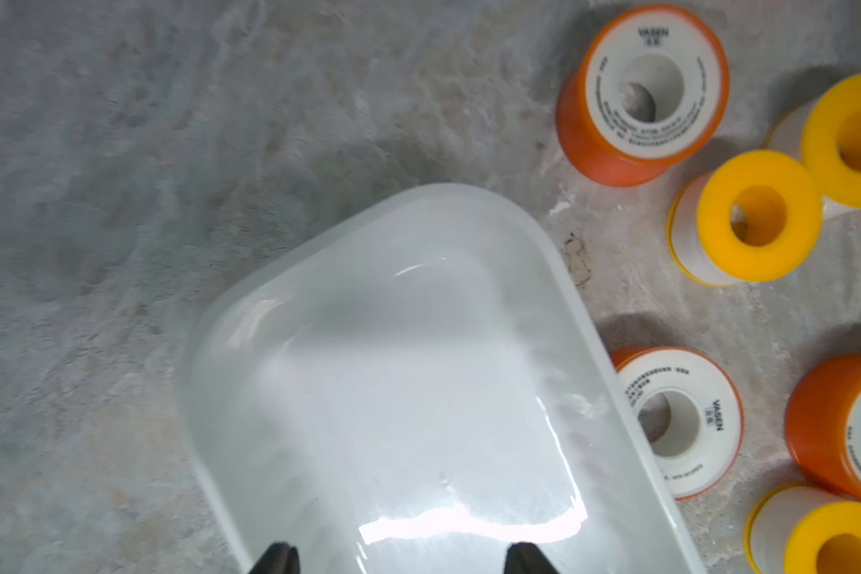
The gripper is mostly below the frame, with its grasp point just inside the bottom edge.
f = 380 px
Laterally, the orange plastic spool seen at column 851, row 414 lies away from the gripper tips by 217 mm to the right.
